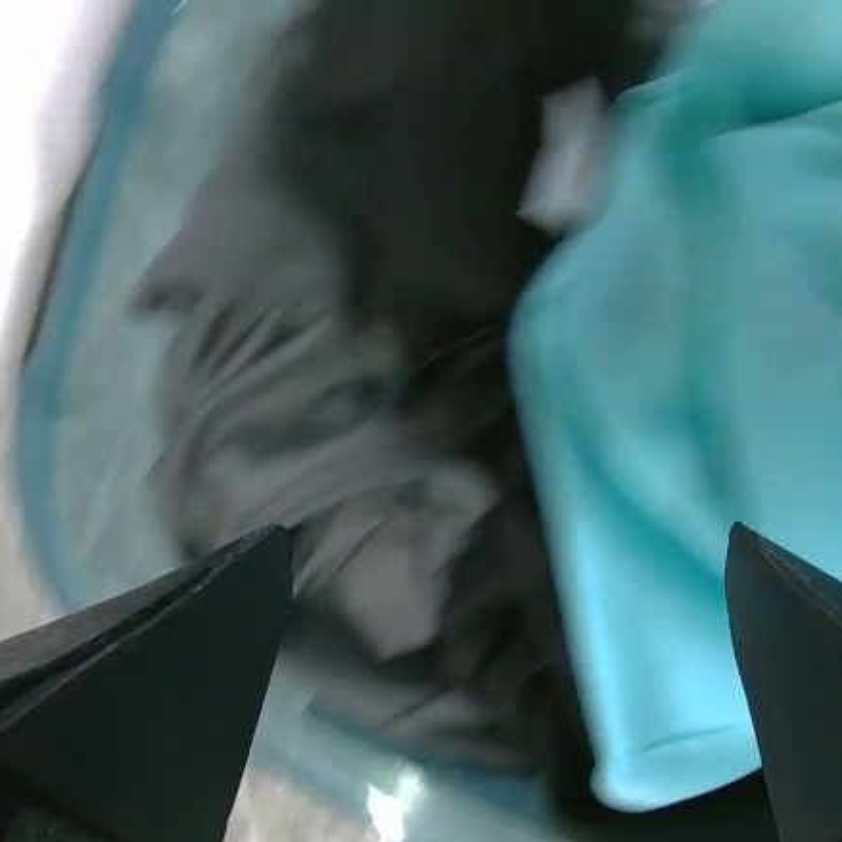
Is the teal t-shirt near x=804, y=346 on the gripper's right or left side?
right
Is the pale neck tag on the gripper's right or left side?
right
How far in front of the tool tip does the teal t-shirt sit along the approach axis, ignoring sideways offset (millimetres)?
67
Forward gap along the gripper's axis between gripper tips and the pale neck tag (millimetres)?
97
